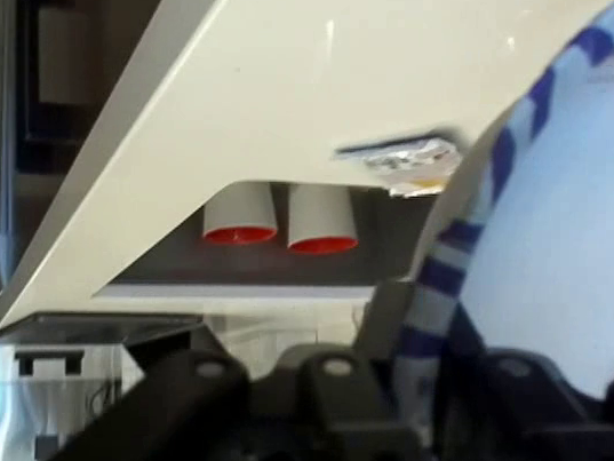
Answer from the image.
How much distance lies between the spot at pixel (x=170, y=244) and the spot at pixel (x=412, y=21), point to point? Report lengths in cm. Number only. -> 78.3
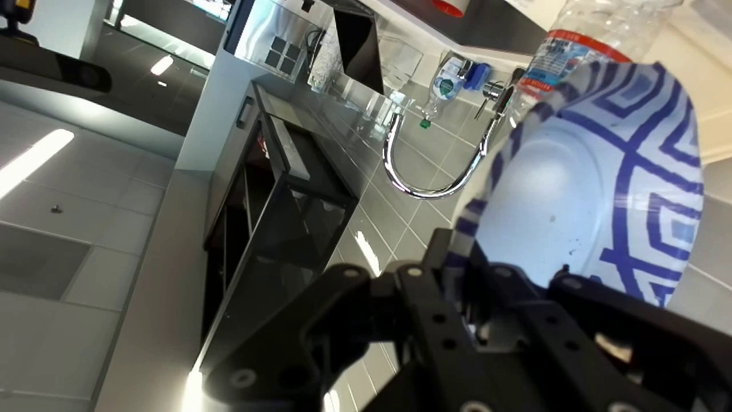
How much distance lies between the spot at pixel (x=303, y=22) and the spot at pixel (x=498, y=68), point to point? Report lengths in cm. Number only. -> 247.0
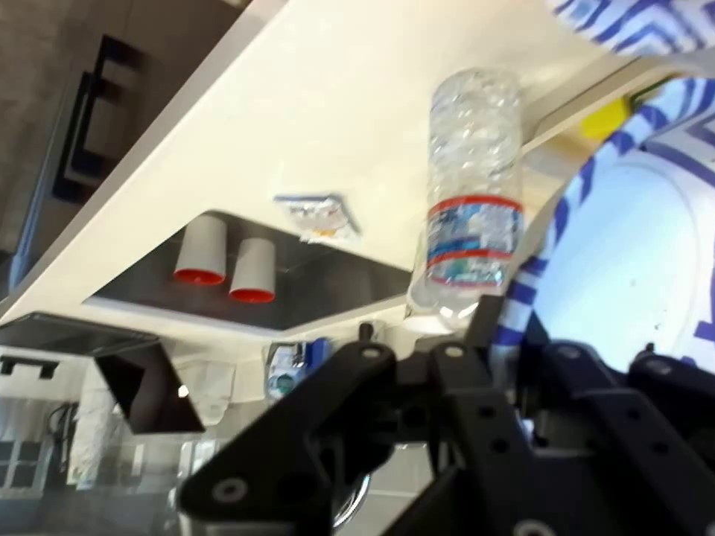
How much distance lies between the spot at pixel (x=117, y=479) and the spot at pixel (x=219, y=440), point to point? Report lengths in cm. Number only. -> 91.8
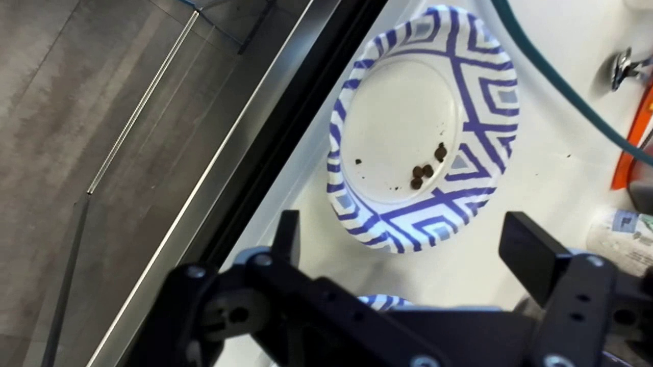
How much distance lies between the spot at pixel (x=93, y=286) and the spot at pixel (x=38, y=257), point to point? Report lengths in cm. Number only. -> 15.5
